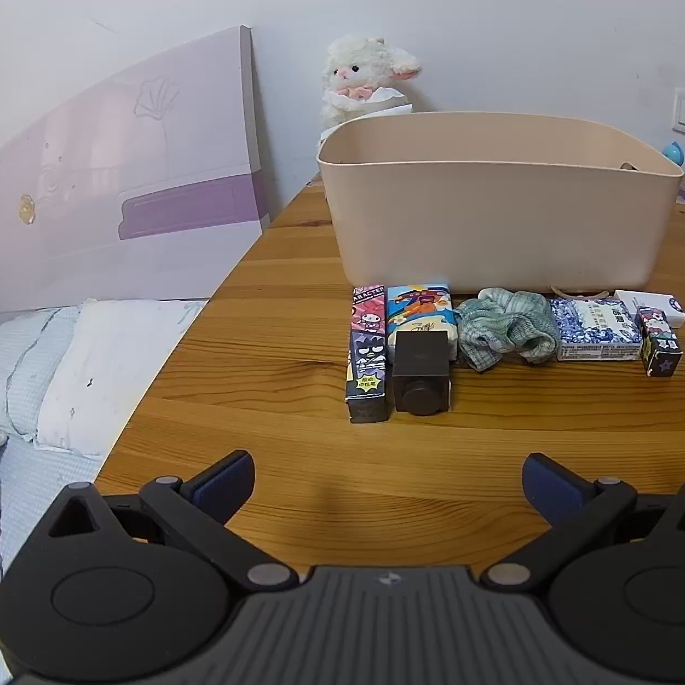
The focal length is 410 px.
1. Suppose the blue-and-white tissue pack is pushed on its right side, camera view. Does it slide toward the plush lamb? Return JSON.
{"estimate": "yes"}
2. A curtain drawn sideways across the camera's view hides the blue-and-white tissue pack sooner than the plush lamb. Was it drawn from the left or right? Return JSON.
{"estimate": "right"}
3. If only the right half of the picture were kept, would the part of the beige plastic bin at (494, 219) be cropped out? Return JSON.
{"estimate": "no"}
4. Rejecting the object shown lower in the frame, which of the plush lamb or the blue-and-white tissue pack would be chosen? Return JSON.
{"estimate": "the plush lamb"}
